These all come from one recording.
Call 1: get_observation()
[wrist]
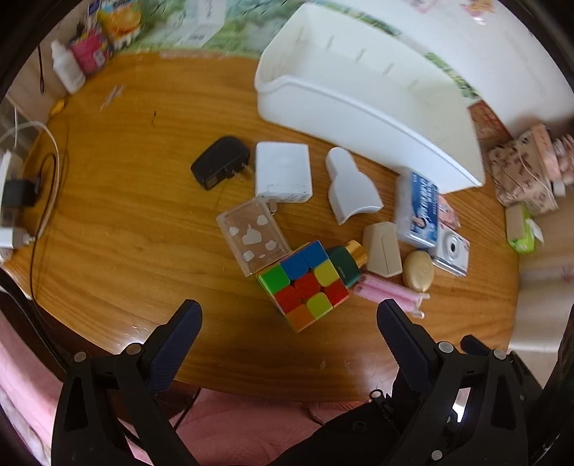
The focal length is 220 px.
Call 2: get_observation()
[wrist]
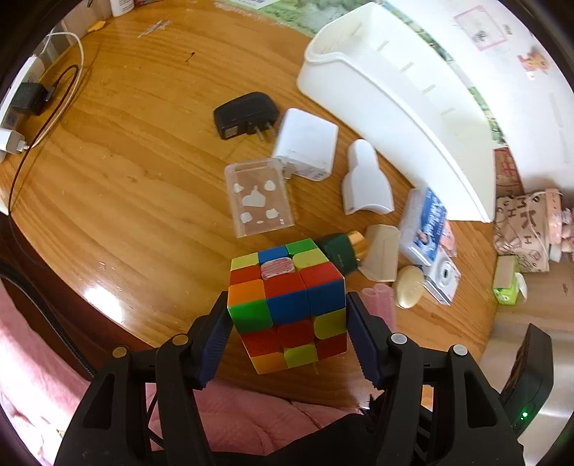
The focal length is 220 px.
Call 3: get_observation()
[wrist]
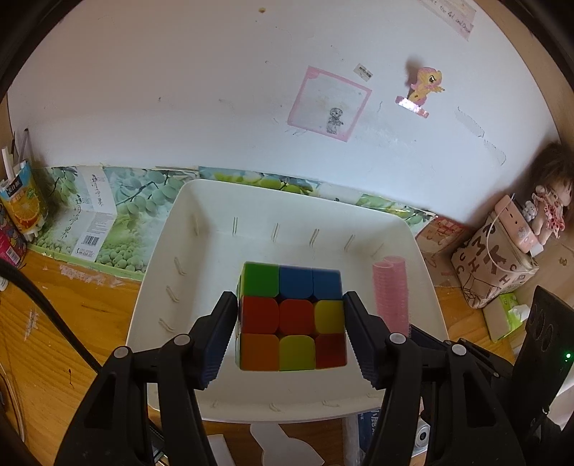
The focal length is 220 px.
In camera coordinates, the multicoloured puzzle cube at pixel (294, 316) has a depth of 9.8 cm.
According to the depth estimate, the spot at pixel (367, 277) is 32.7 cm from the camera.
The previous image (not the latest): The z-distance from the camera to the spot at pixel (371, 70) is 25.5 cm.
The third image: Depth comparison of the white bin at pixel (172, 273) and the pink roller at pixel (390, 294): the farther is the white bin.
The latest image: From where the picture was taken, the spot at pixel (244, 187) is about 25.8 cm away.
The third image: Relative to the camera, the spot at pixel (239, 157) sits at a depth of 23.9 cm.
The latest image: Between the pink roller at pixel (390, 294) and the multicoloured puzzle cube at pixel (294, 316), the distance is 8.8 cm.
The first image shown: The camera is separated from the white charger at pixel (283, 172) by 20.1 cm.
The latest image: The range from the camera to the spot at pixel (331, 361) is 9.4 cm.
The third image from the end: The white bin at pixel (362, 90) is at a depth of 28.3 cm.
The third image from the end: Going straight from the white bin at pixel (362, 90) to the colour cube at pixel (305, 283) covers 32.0 cm.
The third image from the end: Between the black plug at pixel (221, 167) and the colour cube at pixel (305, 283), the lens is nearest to the colour cube.
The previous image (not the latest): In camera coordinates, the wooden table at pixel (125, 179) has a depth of 16.1 cm.
